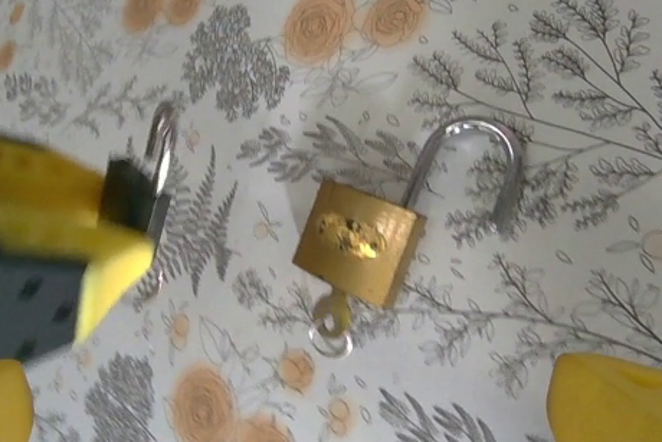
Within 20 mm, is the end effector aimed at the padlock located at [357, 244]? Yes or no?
no
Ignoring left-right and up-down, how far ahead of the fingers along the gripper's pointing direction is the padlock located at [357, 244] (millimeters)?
116 mm
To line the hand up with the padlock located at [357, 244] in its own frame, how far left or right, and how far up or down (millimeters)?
28 mm to the right; 46 mm down
